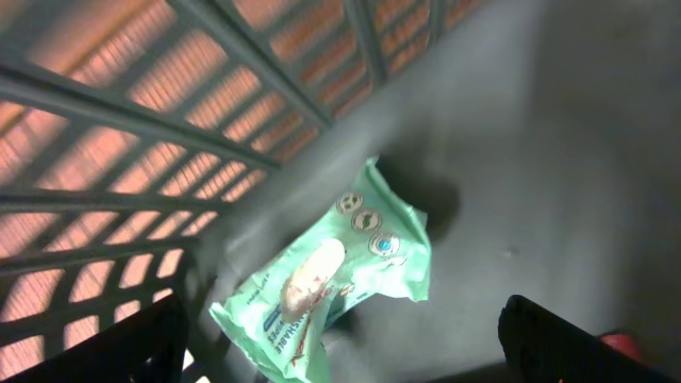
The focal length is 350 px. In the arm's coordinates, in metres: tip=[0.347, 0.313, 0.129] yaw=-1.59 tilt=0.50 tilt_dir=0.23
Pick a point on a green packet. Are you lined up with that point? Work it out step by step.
Green packet: at (358, 256)
Spot straight below the gripper: (361, 266)
Gap right in the picture ~ -0.001 m
Gap up in the picture ~ 0.005 m
Picture right, in the arm's axes = (cos(yaw), sin(yaw)) = (cos(-1.59), sin(-1.59)) = (-0.019, -1.000)
Picture up, in the arm's axes = (-sin(yaw), cos(yaw)) = (1.000, -0.019)
Move = gap right * picture right + gap up * picture up = -0.001 * (-0.019, -1.000) + 0.005 * (1.000, -0.019) = (0.005, 0.001) m
Target = tip + move = (0.347, 0.313) + (0.005, 0.001) = (0.352, 0.314) m
Distance to move = sqrt(0.005**2 + 0.001**2) = 0.005 m
Lined up (within 0.02 m)? 0.005 < 0.02, so yes
